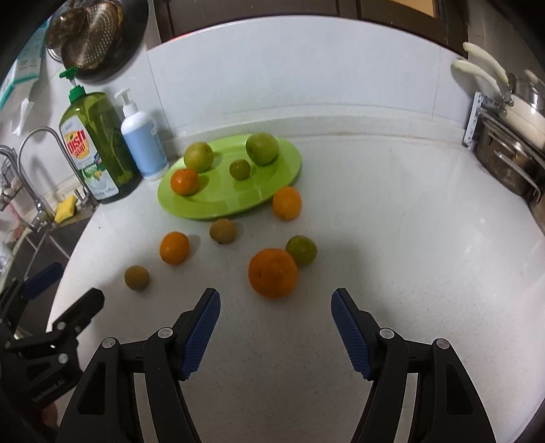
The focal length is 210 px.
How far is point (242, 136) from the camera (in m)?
0.361
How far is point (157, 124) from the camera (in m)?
0.341
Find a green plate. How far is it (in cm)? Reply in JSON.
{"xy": [282, 177], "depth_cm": 26.2}
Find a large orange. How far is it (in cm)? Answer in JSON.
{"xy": [273, 273], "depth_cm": 15.5}
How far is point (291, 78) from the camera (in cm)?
30.1
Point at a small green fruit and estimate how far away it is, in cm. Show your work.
Position in the image: (300, 250)
Opposite edges: (292, 237), (312, 261)
Size in the image = sqrt((312 - 292)^2 + (261 - 237)^2) = 31 px
True size ≈ 2.8 cm
Depth = focal length * true size / size in the image = 210 * 2.8 / 31 = 19.0 cm
